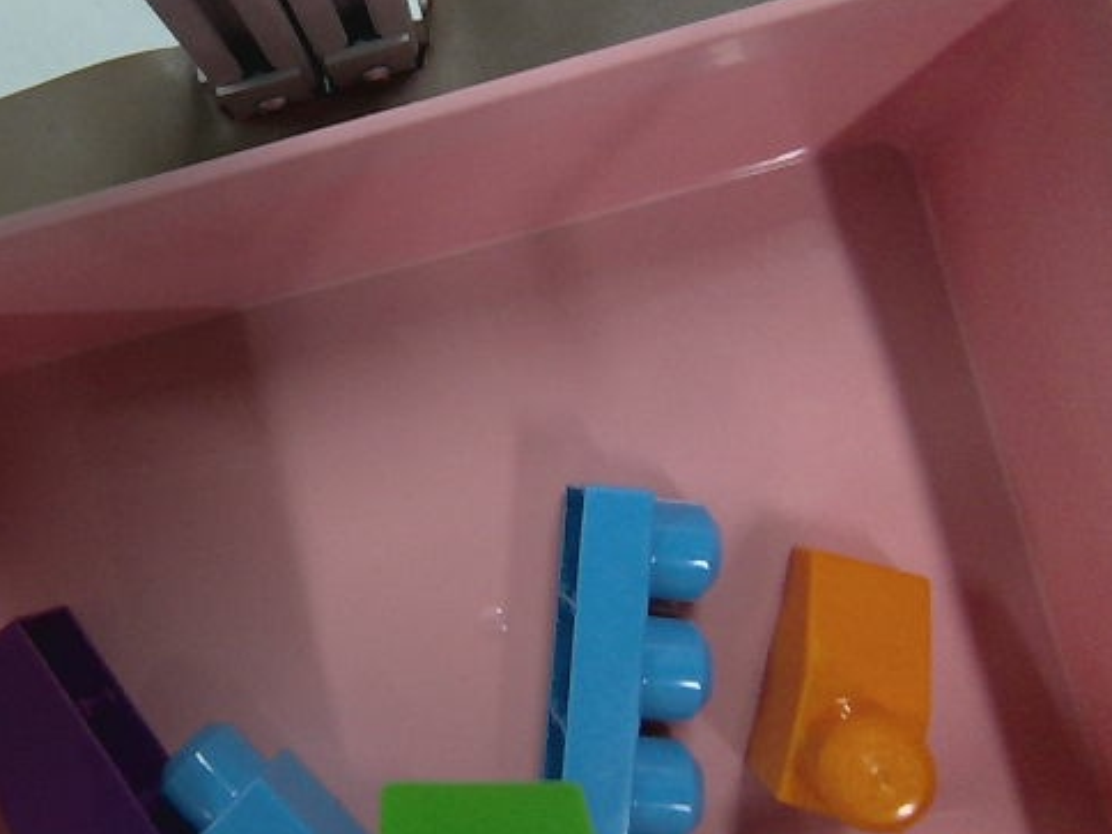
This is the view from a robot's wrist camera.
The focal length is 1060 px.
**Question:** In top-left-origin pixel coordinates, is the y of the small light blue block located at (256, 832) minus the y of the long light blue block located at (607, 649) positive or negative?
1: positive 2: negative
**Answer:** 1

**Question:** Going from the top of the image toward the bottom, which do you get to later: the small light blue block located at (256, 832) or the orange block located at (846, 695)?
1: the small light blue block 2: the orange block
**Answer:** 1

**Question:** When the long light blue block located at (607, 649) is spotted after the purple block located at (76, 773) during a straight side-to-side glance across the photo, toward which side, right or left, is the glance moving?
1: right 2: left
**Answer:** 1

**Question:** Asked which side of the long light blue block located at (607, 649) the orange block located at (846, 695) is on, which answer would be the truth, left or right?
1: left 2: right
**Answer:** 2

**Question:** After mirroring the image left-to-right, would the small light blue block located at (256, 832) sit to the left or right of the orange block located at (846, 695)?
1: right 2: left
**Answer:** 1

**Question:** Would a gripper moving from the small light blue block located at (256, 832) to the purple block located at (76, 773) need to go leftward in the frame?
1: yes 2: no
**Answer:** 1

